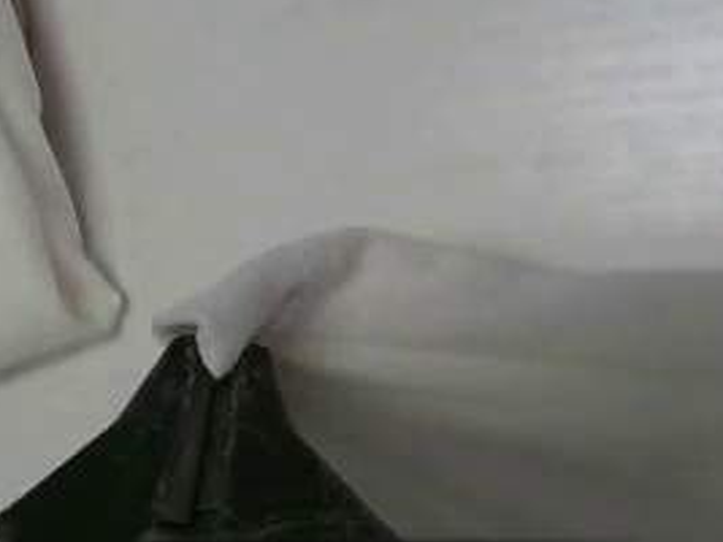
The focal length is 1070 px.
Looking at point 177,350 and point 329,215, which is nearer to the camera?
point 177,350

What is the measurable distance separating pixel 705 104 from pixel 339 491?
0.10 meters

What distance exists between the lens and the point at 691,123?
16.4 centimetres

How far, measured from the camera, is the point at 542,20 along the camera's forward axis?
172 mm

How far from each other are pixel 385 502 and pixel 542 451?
0.03 meters

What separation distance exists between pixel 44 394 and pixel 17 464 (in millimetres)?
17

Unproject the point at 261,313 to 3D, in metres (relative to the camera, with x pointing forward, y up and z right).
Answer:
(0.166, -0.007, -0.016)

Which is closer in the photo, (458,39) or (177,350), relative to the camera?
(177,350)

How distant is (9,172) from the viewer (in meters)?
0.19

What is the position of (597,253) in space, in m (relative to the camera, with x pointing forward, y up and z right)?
(0.169, 0.003, 0.036)

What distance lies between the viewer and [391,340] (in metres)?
0.18

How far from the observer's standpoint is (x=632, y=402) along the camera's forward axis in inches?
6.67

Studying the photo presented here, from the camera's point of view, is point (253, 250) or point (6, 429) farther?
point (6, 429)

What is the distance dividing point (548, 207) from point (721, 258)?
0.03 metres

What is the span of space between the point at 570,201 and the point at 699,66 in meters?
0.03

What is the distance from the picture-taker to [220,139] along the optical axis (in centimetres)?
19.5

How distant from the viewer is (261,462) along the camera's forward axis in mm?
98

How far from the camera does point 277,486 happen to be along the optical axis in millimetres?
92

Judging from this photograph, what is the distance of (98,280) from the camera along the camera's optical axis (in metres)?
0.20

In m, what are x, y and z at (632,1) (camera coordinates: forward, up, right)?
(0.167, 0.041, 0.041)

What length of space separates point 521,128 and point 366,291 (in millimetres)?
36

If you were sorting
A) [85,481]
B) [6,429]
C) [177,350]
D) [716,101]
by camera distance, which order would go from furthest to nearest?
[6,429], [716,101], [177,350], [85,481]

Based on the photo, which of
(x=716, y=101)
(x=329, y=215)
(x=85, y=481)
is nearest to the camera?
(x=85, y=481)
